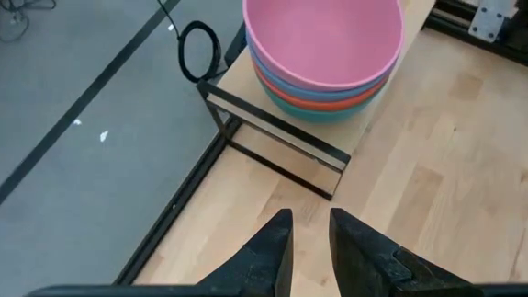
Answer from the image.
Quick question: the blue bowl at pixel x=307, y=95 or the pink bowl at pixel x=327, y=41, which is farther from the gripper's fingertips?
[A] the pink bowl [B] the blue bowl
[A]
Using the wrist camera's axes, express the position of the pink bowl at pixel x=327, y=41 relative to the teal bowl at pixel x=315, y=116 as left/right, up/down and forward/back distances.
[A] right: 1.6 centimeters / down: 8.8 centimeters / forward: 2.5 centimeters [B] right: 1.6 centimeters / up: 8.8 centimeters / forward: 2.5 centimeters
[B]
